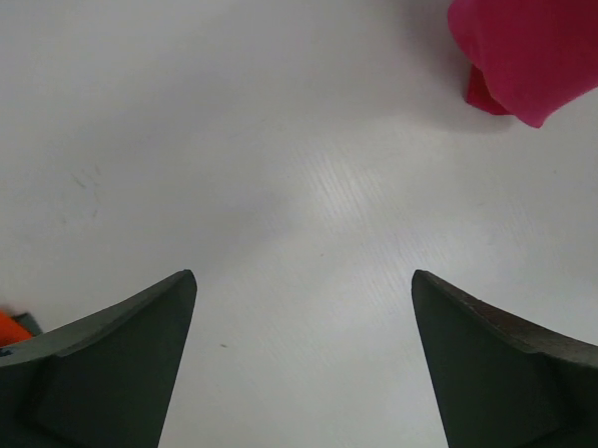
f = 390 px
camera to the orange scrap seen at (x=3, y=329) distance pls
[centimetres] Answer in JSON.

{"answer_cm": 35.0}

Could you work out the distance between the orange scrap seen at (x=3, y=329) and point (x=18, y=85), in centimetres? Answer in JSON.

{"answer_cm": 21.7}

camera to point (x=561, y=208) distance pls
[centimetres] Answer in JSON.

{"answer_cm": 40.4}

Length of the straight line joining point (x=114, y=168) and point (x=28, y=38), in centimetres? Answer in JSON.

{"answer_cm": 12.8}

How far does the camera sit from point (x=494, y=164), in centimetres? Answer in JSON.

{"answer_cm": 39.0}

